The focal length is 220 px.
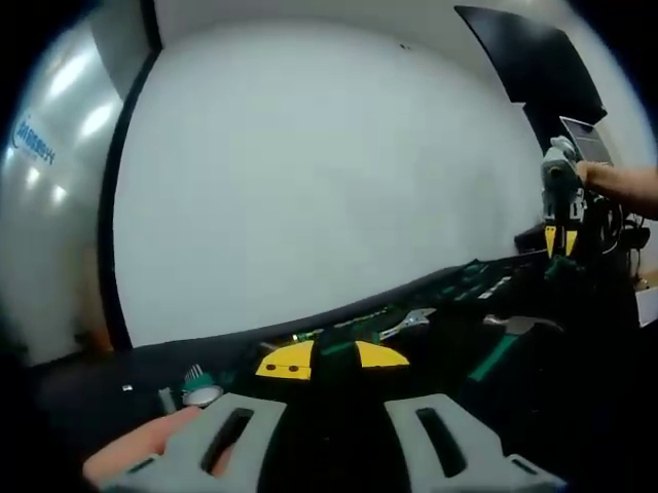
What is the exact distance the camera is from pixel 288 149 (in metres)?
0.67

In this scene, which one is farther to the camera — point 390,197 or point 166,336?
point 390,197

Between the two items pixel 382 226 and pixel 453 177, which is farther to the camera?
pixel 453 177

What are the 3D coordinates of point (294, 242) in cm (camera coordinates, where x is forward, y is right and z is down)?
(63.6, -11.6, -1.0)

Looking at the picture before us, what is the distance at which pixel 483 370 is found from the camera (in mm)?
105

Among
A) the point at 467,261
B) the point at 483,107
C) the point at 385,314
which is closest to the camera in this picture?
the point at 385,314

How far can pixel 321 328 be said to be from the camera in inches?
13.19

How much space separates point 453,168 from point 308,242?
0.79 m

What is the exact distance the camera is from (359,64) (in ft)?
2.76

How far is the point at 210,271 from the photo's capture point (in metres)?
0.55

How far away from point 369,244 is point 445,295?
1.302 feet

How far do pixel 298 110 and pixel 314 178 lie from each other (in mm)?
301

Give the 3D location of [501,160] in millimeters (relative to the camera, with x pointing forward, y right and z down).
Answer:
(1070, 1137, -582)

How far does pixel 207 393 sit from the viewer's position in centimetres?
16.1

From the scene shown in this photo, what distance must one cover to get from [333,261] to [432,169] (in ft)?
1.97

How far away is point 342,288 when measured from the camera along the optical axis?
2.170 ft

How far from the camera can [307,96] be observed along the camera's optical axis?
2.367 ft

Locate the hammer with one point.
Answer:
(514,334)
